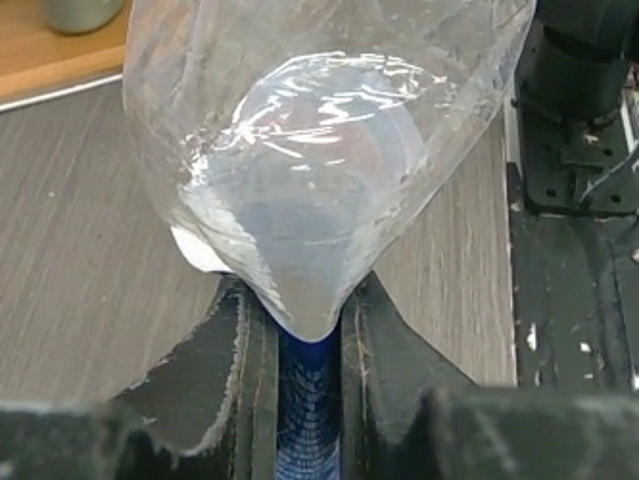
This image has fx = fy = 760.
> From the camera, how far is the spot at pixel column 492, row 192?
Approx. 0.484 meters
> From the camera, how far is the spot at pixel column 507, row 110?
Approx. 0.530 meters
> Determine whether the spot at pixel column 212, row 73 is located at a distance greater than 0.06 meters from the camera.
Yes
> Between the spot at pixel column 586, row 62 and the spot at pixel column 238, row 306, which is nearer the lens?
The spot at pixel column 238, row 306
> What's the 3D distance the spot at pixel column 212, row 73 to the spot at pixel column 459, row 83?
Approx. 0.034 meters
